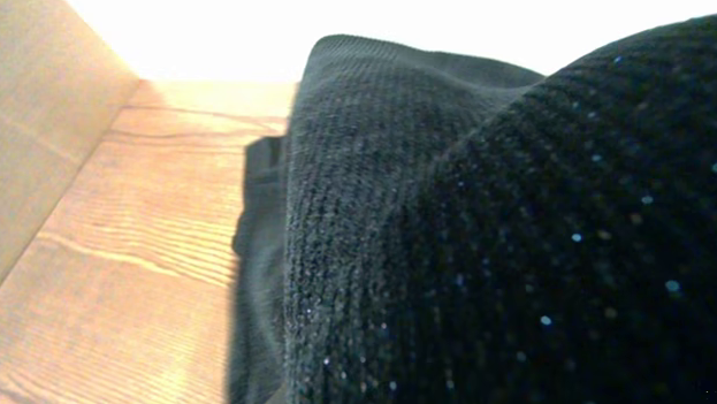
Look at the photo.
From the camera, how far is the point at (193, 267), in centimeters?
49.9
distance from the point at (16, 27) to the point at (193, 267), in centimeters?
44.4
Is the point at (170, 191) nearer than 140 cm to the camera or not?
Yes.
